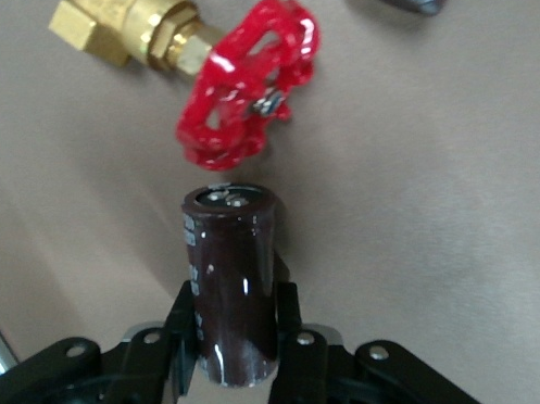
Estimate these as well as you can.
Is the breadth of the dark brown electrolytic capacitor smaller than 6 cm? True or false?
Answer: true
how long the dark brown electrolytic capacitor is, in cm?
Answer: 6.4 cm
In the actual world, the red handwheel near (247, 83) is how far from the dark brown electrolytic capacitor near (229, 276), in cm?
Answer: 5.8 cm
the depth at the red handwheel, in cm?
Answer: 9.8 cm
